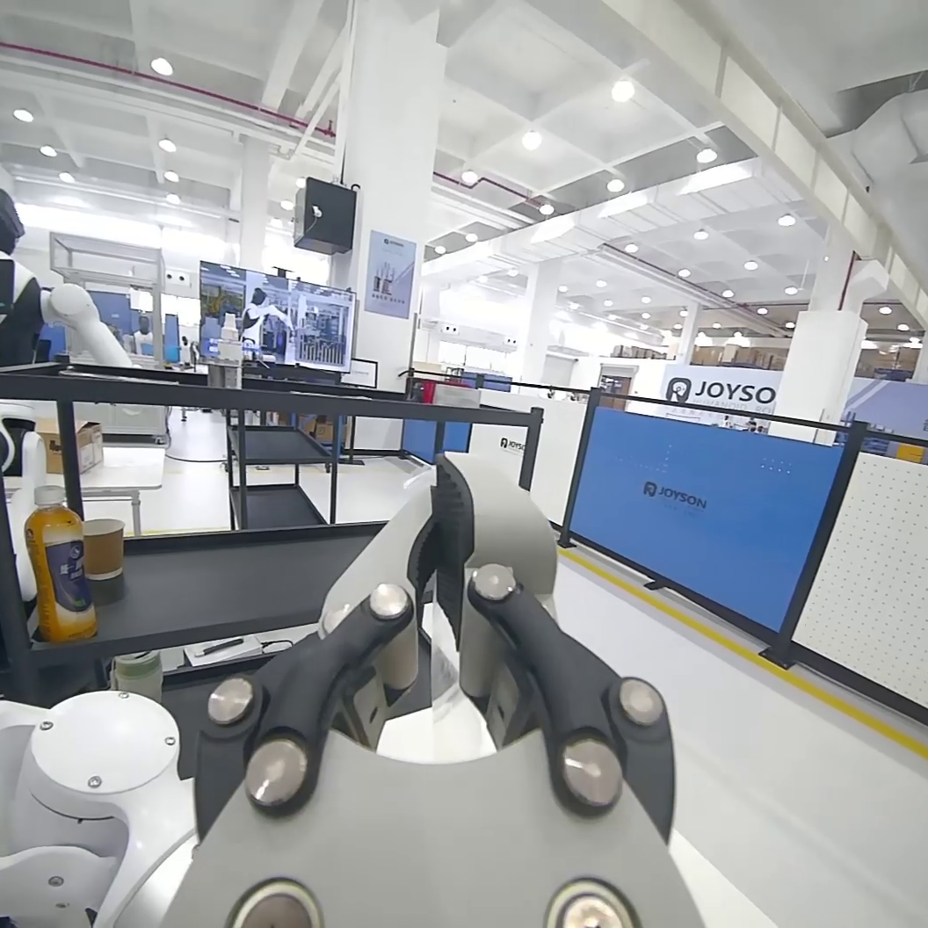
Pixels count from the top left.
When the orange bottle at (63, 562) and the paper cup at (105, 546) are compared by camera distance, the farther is the paper cup.
